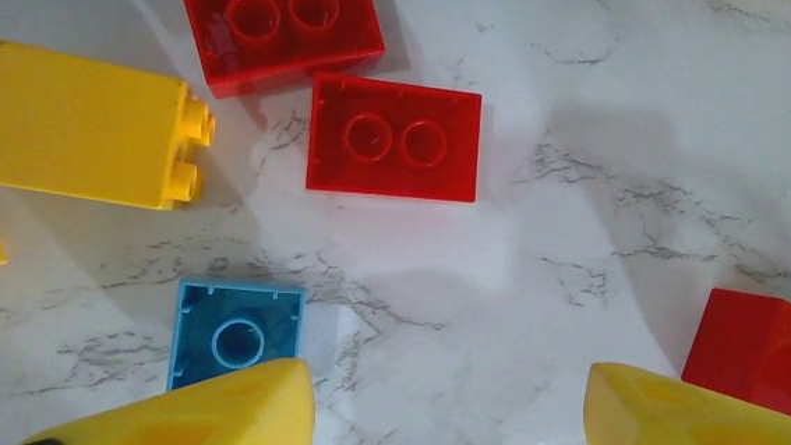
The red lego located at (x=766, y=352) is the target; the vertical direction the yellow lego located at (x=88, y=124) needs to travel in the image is down.
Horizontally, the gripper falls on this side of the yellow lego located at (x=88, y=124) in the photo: right
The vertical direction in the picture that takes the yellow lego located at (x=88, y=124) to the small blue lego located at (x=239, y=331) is down.
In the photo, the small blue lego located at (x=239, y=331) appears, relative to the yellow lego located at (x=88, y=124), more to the right.
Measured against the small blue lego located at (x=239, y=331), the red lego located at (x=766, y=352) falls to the right in the image.
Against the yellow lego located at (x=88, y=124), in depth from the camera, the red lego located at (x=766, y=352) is farther.
